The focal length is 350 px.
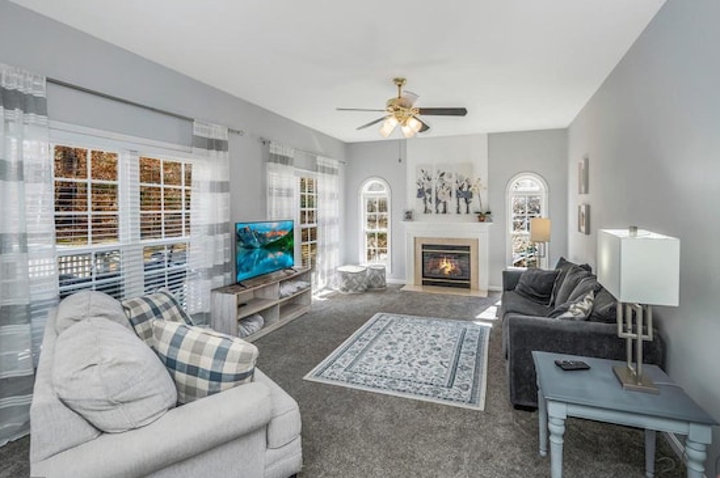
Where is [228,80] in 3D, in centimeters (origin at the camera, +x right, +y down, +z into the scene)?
(-139, -170, 372)

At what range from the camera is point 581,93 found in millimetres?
3930

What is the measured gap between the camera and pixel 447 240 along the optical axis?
20.8 feet

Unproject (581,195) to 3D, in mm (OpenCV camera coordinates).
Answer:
(2987, -586, 4519)

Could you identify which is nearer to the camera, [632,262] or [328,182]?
[632,262]

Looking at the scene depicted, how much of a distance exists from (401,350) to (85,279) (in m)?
2.85

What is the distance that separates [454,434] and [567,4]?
2953mm

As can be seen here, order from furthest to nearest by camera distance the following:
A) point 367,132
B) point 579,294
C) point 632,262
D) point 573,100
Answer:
1. point 367,132
2. point 573,100
3. point 579,294
4. point 632,262

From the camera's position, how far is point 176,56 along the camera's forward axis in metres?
3.16

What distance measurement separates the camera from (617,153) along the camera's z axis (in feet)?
10.2

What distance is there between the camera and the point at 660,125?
2243 millimetres

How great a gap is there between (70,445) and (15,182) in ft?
6.35

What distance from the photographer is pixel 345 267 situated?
6363mm

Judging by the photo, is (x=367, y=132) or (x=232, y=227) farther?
(x=367, y=132)

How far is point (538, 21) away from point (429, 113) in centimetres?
125

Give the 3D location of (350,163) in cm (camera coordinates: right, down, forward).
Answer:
(-17, -156, 706)

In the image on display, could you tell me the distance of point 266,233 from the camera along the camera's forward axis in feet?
14.7

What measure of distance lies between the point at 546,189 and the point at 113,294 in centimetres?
613

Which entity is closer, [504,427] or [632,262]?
[632,262]

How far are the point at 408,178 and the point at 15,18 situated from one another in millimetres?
5406

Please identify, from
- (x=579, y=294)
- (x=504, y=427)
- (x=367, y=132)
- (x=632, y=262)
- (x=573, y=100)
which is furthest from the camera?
(x=367, y=132)

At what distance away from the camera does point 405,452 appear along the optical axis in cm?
216

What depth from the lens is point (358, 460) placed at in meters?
2.11
